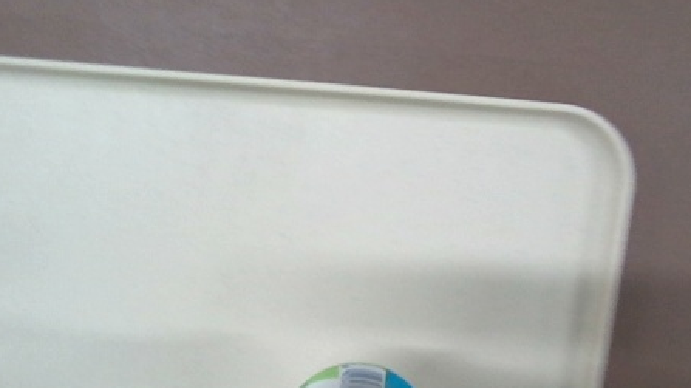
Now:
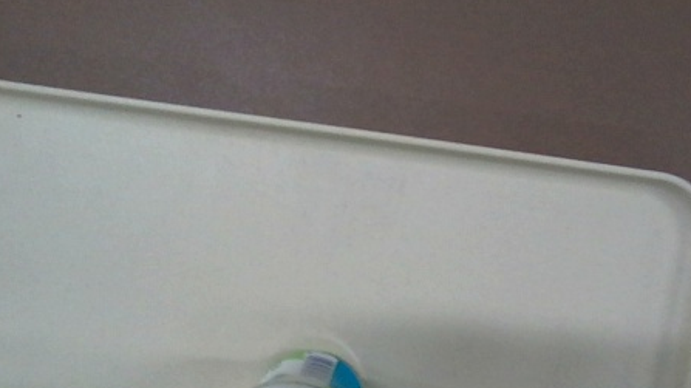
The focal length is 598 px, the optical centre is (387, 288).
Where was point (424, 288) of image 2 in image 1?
[332, 237]
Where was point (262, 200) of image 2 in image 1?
[159, 156]
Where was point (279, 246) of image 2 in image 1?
[181, 203]
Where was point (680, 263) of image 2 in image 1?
[594, 198]
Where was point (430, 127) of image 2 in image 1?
[326, 70]
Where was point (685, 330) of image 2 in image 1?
[602, 266]
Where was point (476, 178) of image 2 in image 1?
[378, 121]
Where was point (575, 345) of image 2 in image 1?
[490, 288]
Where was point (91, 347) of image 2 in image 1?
[5, 314]
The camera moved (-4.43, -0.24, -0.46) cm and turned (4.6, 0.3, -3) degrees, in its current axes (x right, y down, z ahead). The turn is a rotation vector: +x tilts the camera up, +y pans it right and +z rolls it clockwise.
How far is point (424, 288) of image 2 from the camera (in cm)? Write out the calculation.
Same point in image 1: (332, 237)
Lens distortion: small
With the camera's turn undone = (332, 237) rotated by (-4.6, -0.3, 3) degrees = (331, 282)
Disparity in x = 331 - 424 = -93 px
Pixels from centre = 331 - 387 = -56 px
Depth = (focal length × move right - pixels from centre × move ahead) / disparity = (598 × (-4.43) - (-56) × (-0.46)) / (-93) = (-2649.14 - 25.76) / (-93) = -2674.9 / (-93) = 28.8 cm
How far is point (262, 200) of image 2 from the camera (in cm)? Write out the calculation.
Same point in image 1: (159, 156)
Lens distortion: small
With the camera's turn undone = (159, 156) rotated by (-4.6, -0.3, 3) degrees = (165, 194)
Disparity in x = 165 - 262 = -97 px
Pixels from centre = 165 - 387 = -222 px
Depth = (focal length × move right - pixels from centre × move ahead) / disparity = (598 × (-4.43) - (-222) × (-0.46)) / (-97) = (-2649.14 - 102.12) / (-97) = -2751.26 / (-97) = 28.4 cm
